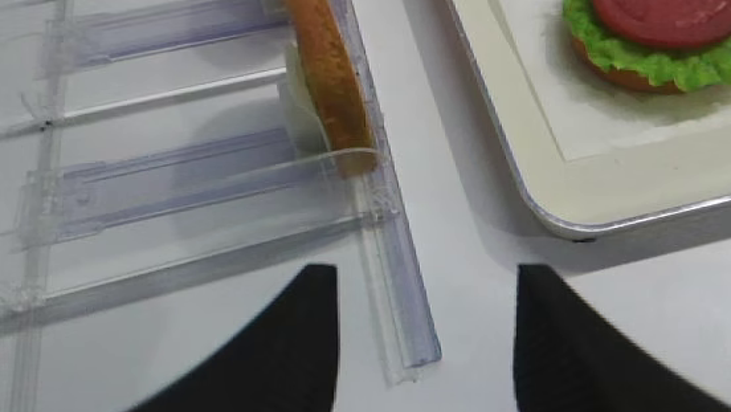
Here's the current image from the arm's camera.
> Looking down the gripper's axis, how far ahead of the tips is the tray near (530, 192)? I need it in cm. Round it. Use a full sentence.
The forward offset of the tray near (530, 192) from the gripper's fingertips along the gripper's axis is 18cm.
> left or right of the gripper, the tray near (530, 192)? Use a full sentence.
To line up with the tray near (530, 192), the gripper must shift right.
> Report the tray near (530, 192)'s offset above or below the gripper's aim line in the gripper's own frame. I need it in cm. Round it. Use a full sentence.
The gripper's vertical error to the tray near (530, 192), expressed in its own frame, is 6cm down.
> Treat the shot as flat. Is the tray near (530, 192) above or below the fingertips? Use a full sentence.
The tray near (530, 192) appears above the fingertips in the shot.
